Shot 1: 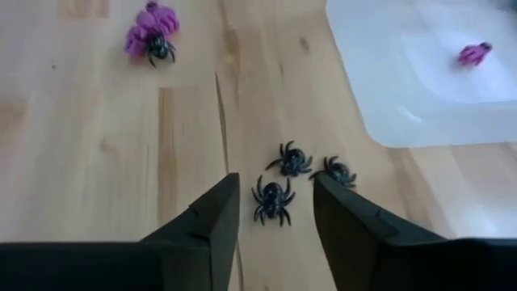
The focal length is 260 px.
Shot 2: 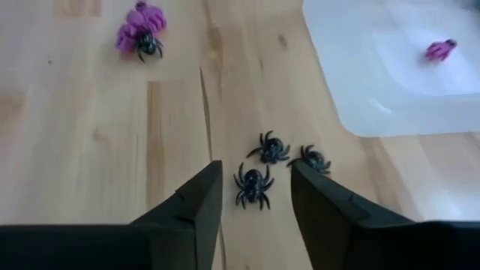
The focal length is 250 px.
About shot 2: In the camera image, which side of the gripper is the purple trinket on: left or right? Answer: right
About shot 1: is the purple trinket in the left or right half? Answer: right
